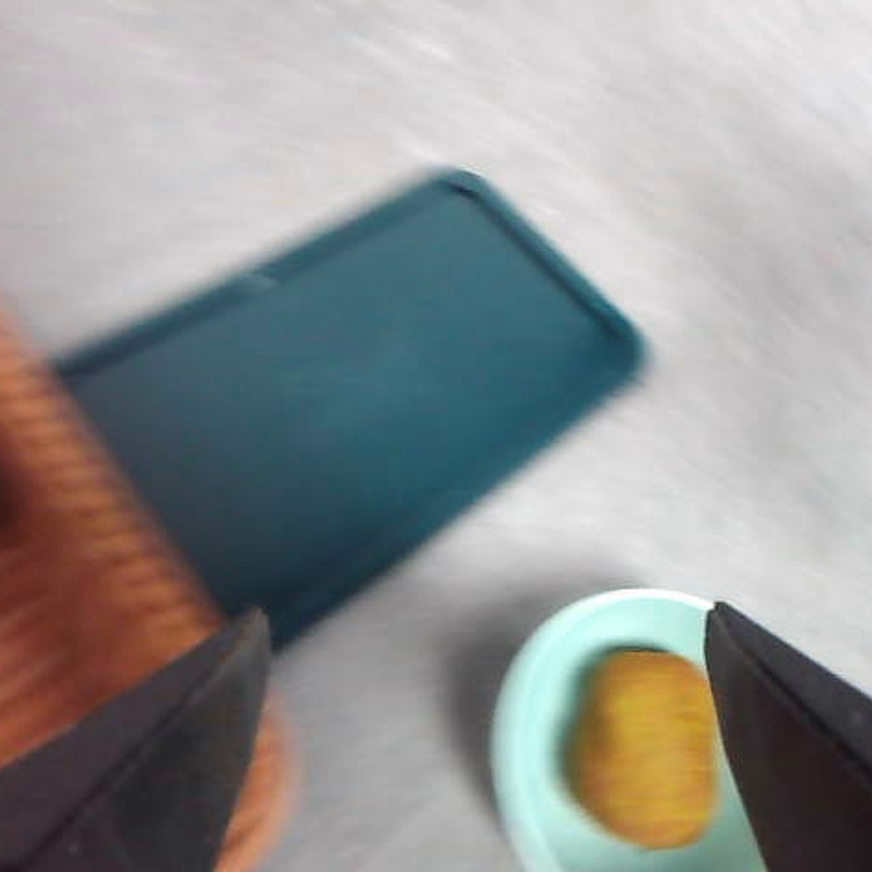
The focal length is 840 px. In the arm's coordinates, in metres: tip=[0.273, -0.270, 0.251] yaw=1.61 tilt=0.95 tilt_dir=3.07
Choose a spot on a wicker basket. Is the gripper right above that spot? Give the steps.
Wicker basket: pixel (67, 603)
Spot straight below the gripper: (401, 847)
Offset right in the picture ≈ -0.129 m
Offset up in the picture ≈ 0.077 m
Picture right, in the arm's axes = (cos(yaw), sin(yaw)) = (cos(1.61), sin(1.61)) = (-0.039, 0.999)
Picture up, in the arm's axes = (-sin(yaw), cos(yaw)) = (-0.999, -0.039)
Move = offset right × picture right + offset up × picture up = -0.129 × (-0.039, 0.999) + 0.077 × (-0.999, -0.039) = (-0.072, -0.132) m
Goal = tip + move = (0.273, -0.270) + (-0.072, -0.132) = (0.201, -0.402) m
Distance to move = √((-0.072)² + (-0.132)²) = 0.150 m
Lined up (within 0.02 m)? 0.150 ≥ 0.02, so no
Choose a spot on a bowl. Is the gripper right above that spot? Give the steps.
Bowl: pixel (553, 834)
Spot straight below the gripper: (401, 847)
Offset right in the picture ≈ 0.058 m
Offset up in the picture ≈ 0.006 m
Picture right, in the arm's axes = (cos(yaw), sin(yaw)) = (cos(1.61), sin(1.61)) = (-0.039, 0.999)
Picture up, in the arm's axes = (-sin(yaw), cos(yaw)) = (-0.999, -0.039)
Move = offset right × picture right + offset up × picture up = 0.058 × (-0.039, 0.999) + 0.006 × (-0.999, -0.039) = (-0.008, 0.058) m
Goal = tip + move = (0.273, -0.270) + (-0.008, 0.058) = (0.265, -0.212) m
Distance to move = √((-0.008)² + 0.058²) = 0.059 m
Lined up (within 0.02 m)? 0.059 ≥ 0.02, so no
